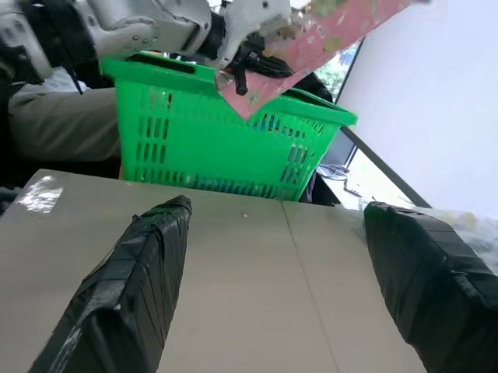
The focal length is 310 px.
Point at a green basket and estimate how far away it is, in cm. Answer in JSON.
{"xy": [184, 139], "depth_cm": 45.4}
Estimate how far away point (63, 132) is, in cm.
84.5
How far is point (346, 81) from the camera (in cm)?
113.3
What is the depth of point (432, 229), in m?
0.072
